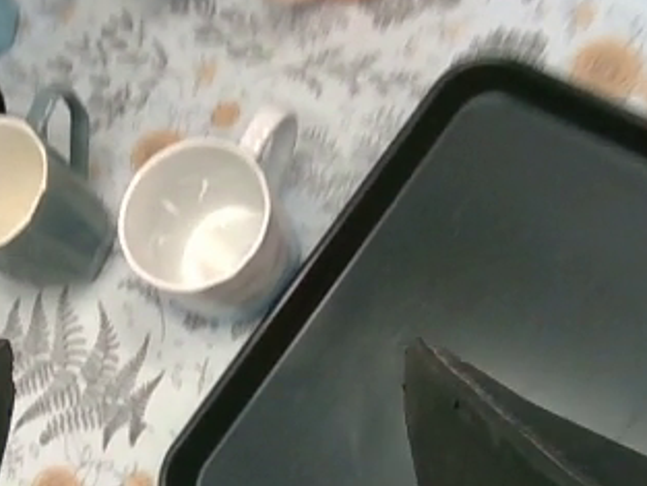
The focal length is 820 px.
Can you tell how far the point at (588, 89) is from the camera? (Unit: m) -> around 0.485 m
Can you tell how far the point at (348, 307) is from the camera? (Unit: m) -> around 0.491 m
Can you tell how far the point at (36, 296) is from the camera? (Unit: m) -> around 0.538 m
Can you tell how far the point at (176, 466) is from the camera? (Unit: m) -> around 0.461 m
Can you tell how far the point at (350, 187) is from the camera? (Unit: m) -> around 0.519 m
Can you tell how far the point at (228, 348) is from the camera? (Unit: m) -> around 0.500 m
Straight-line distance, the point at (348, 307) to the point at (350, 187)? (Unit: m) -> around 0.078 m
